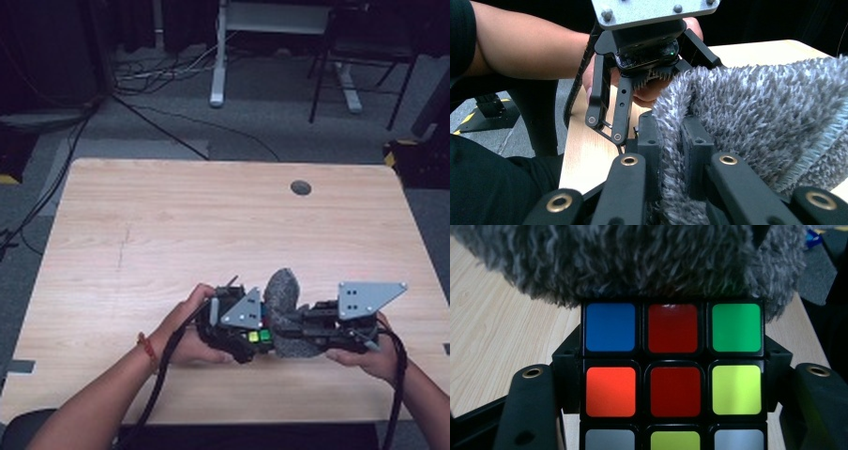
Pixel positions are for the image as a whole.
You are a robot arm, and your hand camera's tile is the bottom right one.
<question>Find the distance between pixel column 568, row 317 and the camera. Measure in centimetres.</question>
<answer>23.4 centimetres</answer>
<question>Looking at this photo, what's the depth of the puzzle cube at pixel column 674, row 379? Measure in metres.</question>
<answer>0.070 metres</answer>
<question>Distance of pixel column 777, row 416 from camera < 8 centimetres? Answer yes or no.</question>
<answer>no</answer>
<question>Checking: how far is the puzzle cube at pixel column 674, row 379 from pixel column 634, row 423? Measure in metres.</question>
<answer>0.020 metres</answer>
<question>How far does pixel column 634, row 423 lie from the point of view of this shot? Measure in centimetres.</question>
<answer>6.9 centimetres</answer>
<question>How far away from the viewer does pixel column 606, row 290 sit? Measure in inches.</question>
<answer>2.7 inches</answer>
